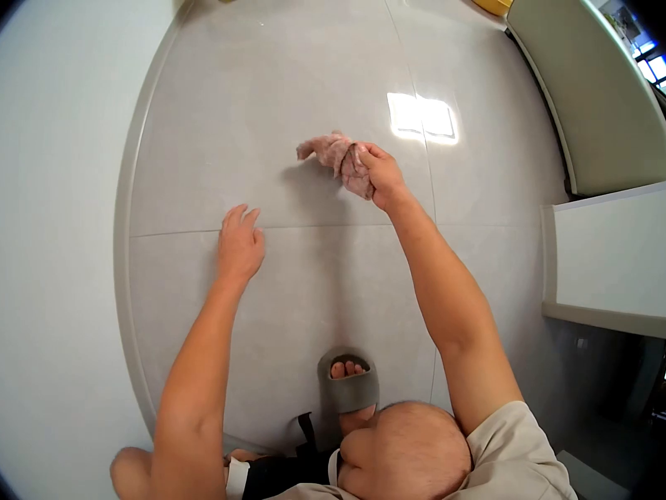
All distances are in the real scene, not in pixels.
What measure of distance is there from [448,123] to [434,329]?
589 millimetres

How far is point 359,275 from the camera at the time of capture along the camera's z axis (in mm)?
550

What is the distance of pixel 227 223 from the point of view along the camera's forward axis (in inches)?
17.56

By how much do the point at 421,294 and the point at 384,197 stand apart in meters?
0.174

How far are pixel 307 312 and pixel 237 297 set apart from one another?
20.8 cm

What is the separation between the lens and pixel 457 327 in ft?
0.980

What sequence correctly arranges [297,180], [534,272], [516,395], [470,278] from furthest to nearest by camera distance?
[534,272] → [297,180] → [470,278] → [516,395]

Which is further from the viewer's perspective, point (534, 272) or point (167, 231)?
point (534, 272)

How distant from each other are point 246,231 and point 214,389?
269 mm

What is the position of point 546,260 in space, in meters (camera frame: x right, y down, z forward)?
(0.700, 0.030, 0.620)

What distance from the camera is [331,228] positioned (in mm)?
549

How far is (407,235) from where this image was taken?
392 mm

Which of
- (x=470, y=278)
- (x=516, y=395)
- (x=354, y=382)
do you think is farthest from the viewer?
(x=354, y=382)

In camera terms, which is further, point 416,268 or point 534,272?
point 534,272

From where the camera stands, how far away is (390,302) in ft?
1.797

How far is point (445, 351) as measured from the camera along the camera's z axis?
315 millimetres

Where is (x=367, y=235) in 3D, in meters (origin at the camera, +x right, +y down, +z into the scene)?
(0.075, -0.031, 0.554)

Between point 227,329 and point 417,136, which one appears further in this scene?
point 417,136

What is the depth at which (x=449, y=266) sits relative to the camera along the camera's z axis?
0.323 meters

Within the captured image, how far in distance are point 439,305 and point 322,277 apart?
27.8 cm

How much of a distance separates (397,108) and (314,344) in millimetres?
627

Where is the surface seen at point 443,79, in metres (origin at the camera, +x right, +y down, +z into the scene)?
(0.378, -0.576, 0.663)

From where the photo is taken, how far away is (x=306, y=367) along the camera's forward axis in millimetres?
549
